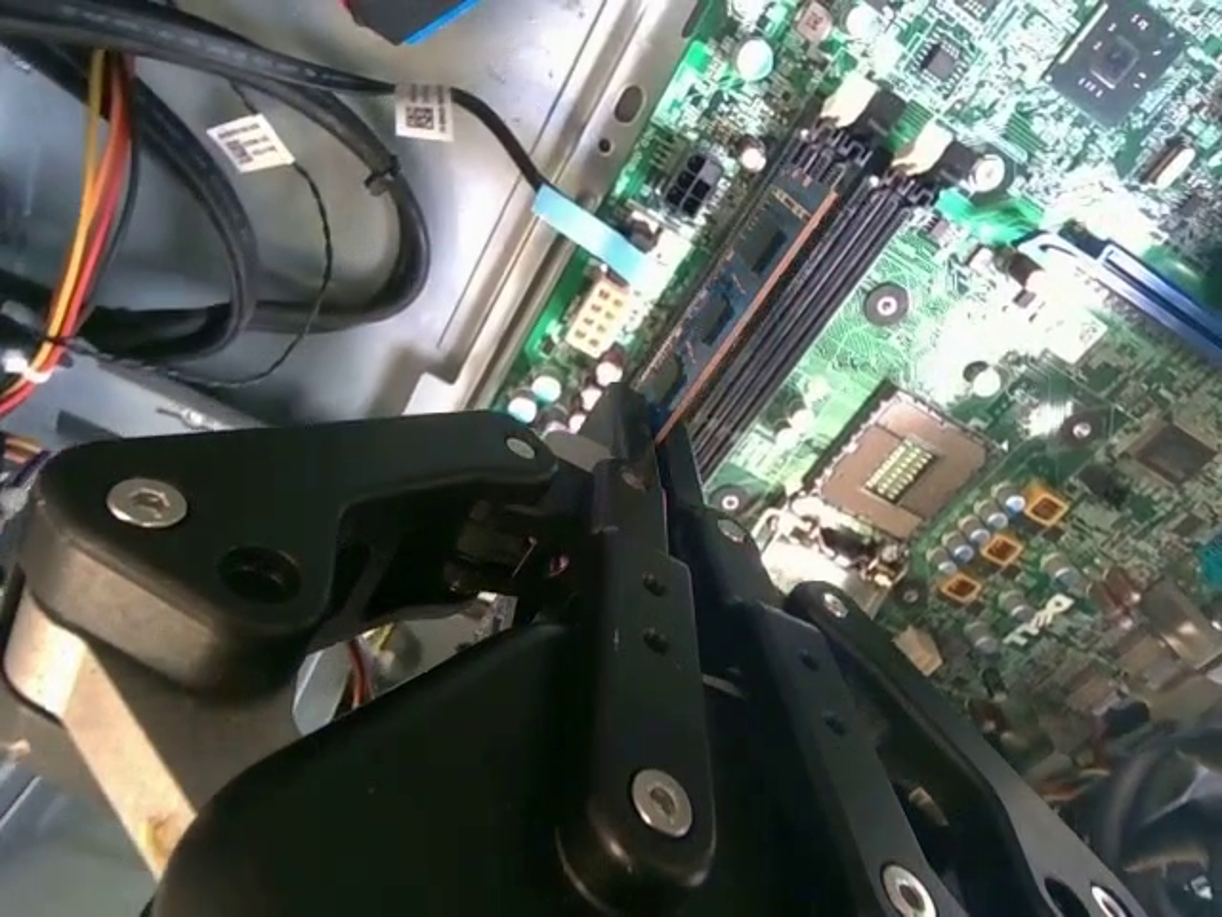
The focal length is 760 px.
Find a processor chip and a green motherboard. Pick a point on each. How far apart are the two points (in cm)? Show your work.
Processor chip: pixel (905, 463), depth ≈ 22.8 cm
Green motherboard: pixel (982, 438), depth ≈ 22.3 cm
Offset across the image ≈ 2.2 cm
Depth offset = 22.8 - 22.3 = 0.5 cm
Straight-line distance = √(offset across the image² + depth offset²) = √(2.2² + 0.5²) = 2.3 cm
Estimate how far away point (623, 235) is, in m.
0.188
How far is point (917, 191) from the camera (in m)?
0.175
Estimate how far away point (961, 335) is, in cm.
20.7
